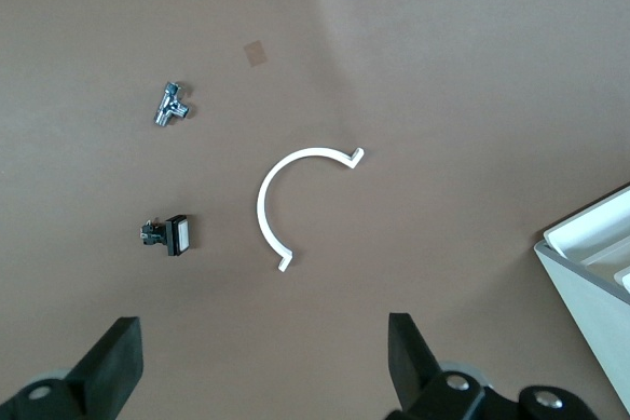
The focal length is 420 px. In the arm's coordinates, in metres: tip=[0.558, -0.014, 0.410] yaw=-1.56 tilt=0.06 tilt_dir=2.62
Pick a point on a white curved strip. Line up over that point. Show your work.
White curved strip: pixel (346, 160)
Spot straight below the gripper: (296, 167)
Error right in the picture ≈ 0.068 m
Error up in the picture ≈ 0.010 m
Picture right, in the arm's axes = (cos(yaw), sin(yaw)) = (cos(-1.56), sin(-1.56)) = (0.011, -1.000)
Picture up, in the arm's axes = (-sin(yaw), cos(yaw)) = (1.000, 0.011)
Move = error right × picture right + error up × picture up = 0.068 × (0.011, -1.000) + 0.010 × (1.000, 0.011) = (0.011, -0.068) m
New position = tip + move = (0.558, -0.014) + (0.011, -0.068) = (0.569, -0.082) m
Distance to move = √(0.011² + (-0.068)²) = 0.069 m
Already lined up (within 0.02 m)? 0.069 ≥ 0.02, so no
